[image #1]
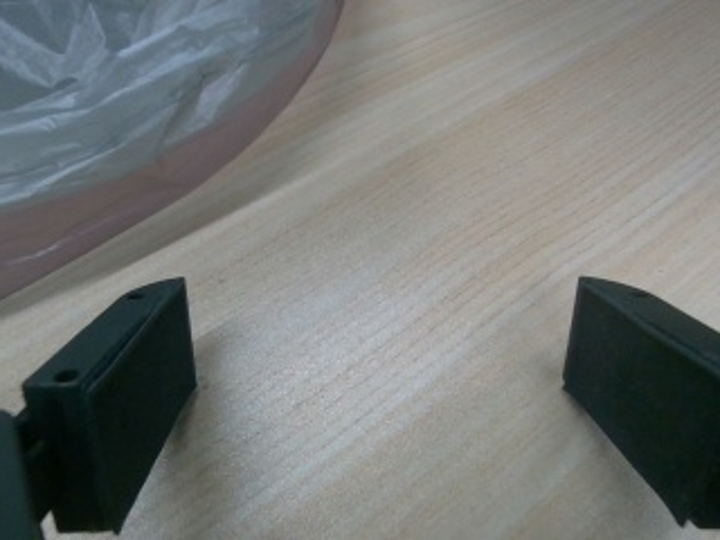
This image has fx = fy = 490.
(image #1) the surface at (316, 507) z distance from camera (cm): 9.2
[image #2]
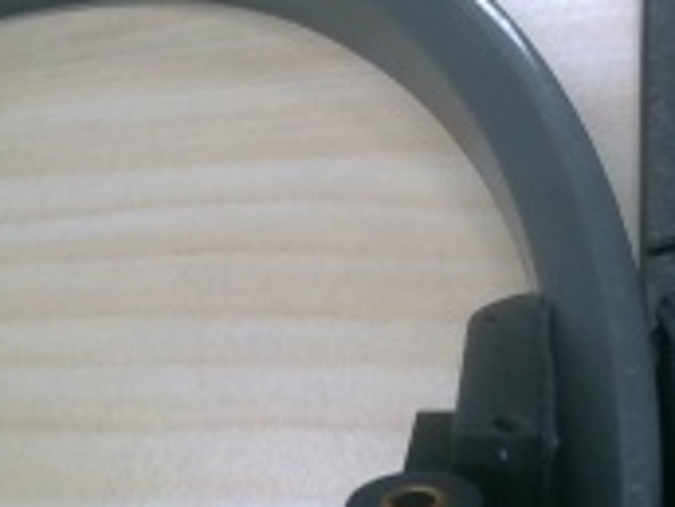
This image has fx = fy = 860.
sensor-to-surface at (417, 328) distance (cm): 12.8
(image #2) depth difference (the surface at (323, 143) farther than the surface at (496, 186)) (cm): 3.6
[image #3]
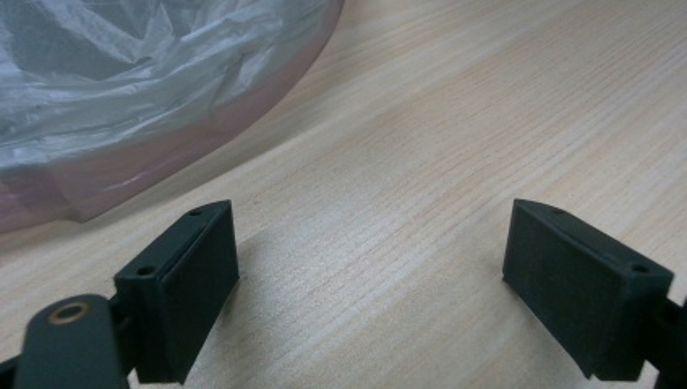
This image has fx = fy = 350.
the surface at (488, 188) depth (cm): 11.9
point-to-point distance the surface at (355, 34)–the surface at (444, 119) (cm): 5.9
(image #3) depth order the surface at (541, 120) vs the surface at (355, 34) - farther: surface at (355, 34)
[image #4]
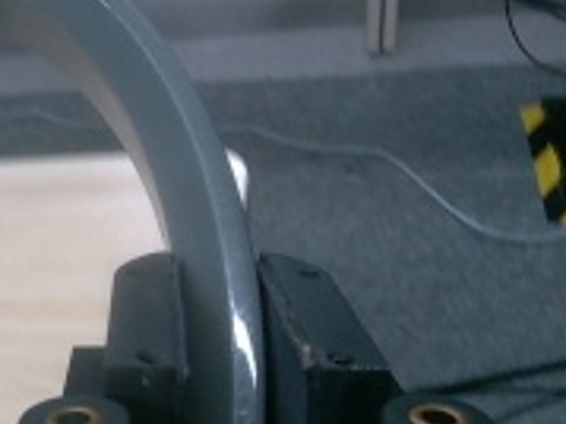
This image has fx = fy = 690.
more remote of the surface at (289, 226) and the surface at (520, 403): surface at (289, 226)
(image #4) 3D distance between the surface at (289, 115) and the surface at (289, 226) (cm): 33.6
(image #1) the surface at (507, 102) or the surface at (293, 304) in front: surface at (293, 304)
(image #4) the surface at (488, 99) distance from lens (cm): 152.0
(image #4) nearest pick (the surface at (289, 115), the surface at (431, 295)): surface at (431, 295)
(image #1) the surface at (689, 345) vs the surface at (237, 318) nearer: surface at (689, 345)
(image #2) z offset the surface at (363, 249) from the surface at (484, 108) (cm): 2.5
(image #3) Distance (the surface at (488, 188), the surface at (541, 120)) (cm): 4.1
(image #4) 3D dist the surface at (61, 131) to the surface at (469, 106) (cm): 87.1
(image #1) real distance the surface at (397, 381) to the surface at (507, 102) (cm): 9.3
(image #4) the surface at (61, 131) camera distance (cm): 152.8
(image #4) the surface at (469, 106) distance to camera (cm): 150.6
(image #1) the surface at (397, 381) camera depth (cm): 10.5
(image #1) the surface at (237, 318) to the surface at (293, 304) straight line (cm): 1.3
